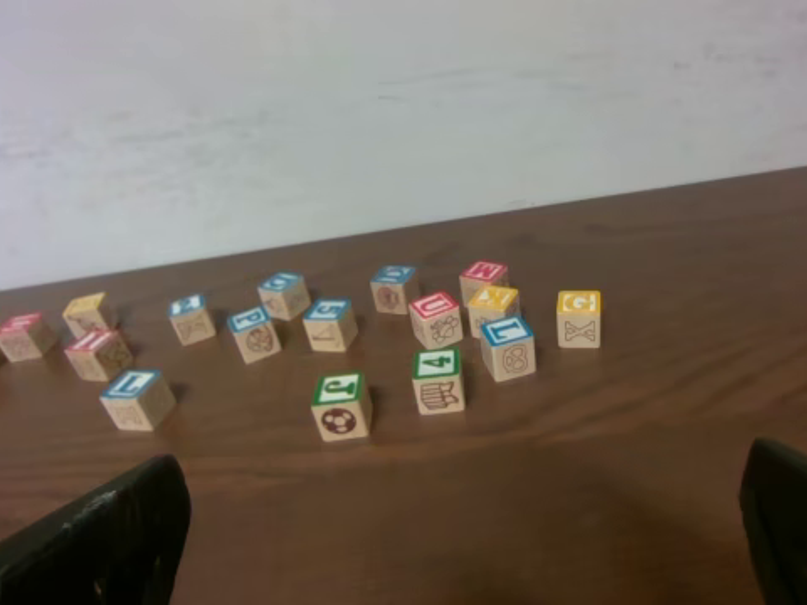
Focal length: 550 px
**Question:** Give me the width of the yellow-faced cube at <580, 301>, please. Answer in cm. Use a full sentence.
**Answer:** A grasp on the yellow-faced cube at <580, 301> requires a jaw opening of about 3.0 centimeters.

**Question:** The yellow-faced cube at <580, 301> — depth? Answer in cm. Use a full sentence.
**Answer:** From the lens, the yellow-faced cube at <580, 301> is about 39.0 centimeters away.

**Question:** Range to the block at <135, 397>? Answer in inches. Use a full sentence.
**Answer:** The estimated depth of the block at <135, 397> from the camera is 14.2 inches.

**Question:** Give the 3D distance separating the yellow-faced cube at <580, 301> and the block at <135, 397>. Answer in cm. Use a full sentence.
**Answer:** As the crow flies, the yellow-faced cube at <580, 301> to the block at <135, 397> is 31.1 centimeters.

